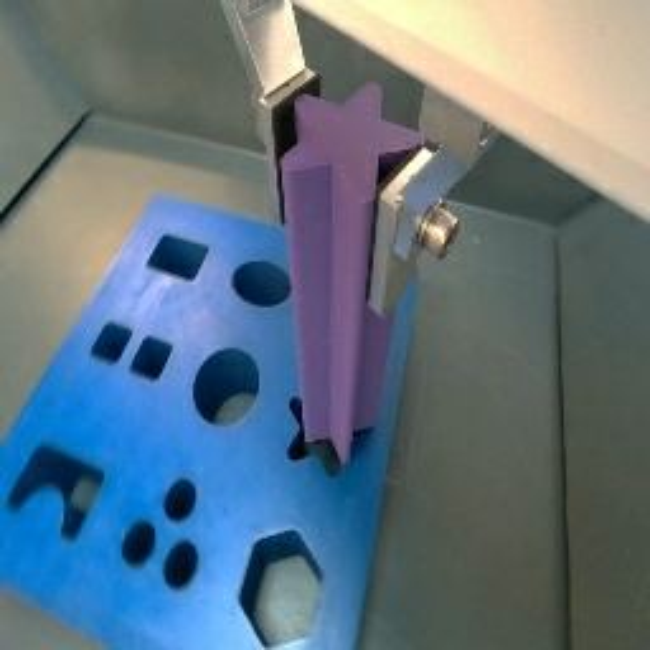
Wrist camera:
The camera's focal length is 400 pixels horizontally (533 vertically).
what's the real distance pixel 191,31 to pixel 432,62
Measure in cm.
Around 36.9 cm, point to point.
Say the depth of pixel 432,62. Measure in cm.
Depth: 7.7 cm.
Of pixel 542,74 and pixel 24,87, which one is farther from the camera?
Pixel 24,87, it's more distant.
